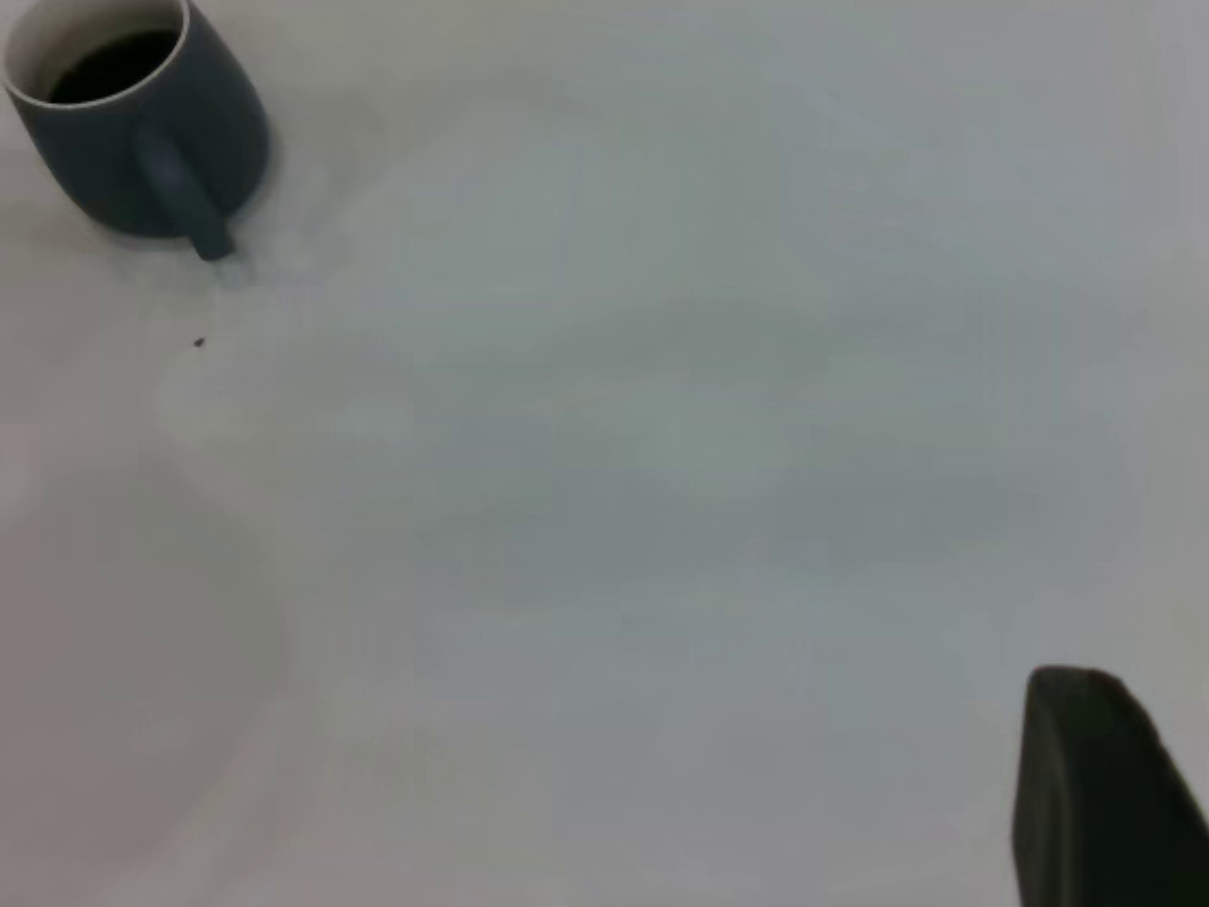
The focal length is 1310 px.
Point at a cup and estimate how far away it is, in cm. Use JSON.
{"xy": [136, 102], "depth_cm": 52.1}
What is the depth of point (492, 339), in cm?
56.4
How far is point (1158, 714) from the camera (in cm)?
47.3
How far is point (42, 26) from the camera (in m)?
0.543
